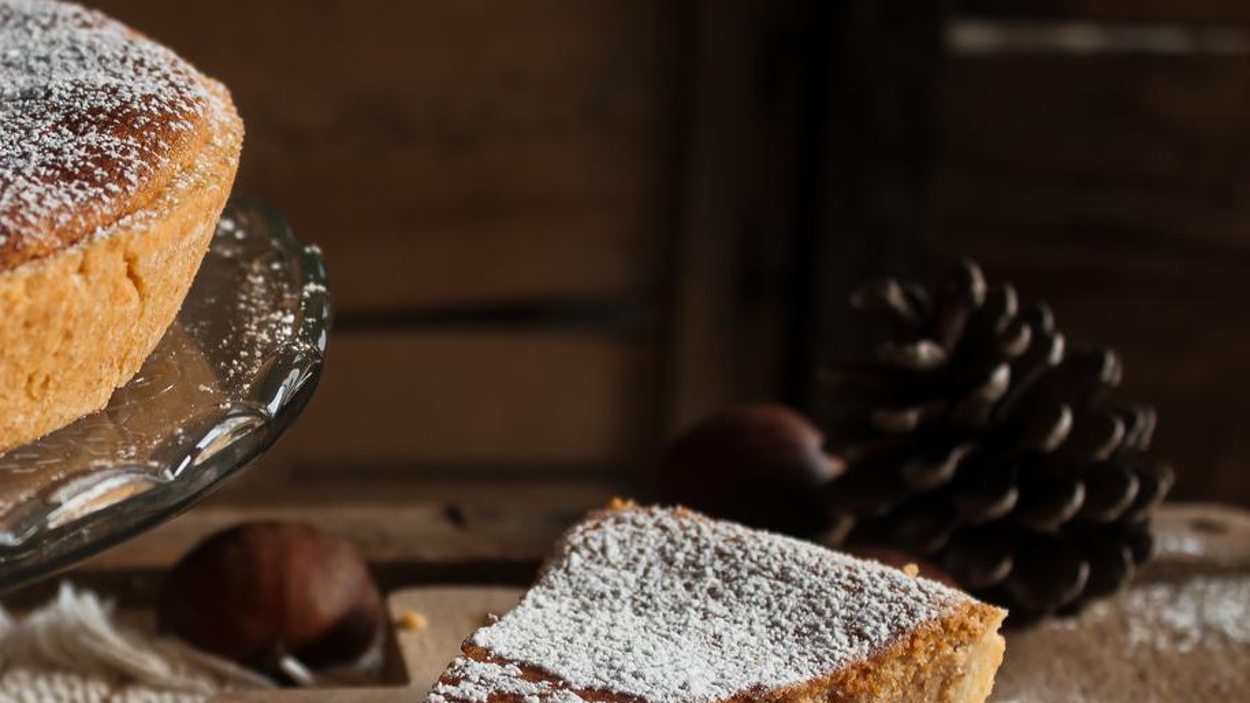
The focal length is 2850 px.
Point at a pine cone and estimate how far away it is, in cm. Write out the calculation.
Position in the image: (990, 446)
Edge pixels: (852, 302), (1126, 580)
Apparent size = sqrt((1126 - 852)**2 + (580 - 302)**2) = 390 px
Physical size ~ 6.5 cm
Depth = focal length * physical size / apparent size = 2850 * 6.5 / 390 = 47.5 cm
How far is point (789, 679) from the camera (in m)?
0.374
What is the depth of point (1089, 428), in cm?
46.8
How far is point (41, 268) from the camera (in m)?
0.351
